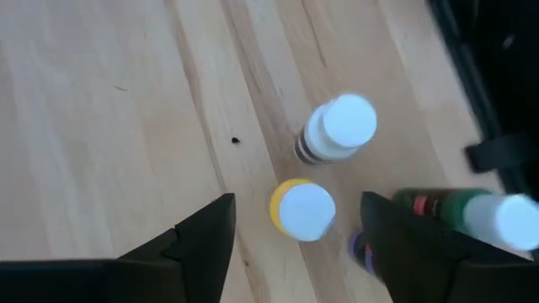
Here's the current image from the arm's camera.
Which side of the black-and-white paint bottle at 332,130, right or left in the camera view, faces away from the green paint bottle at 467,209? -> Left.
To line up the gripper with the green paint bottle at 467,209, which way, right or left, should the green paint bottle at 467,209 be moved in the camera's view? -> Left.
